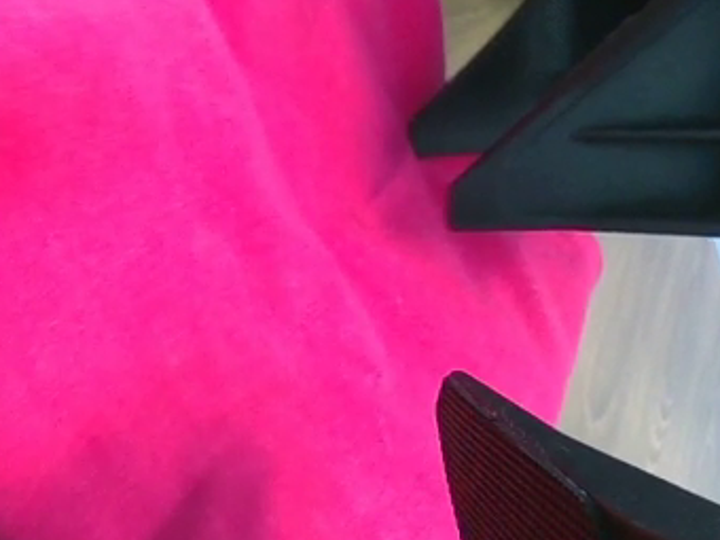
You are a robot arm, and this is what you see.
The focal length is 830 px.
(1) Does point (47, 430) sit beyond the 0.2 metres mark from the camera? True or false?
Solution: false
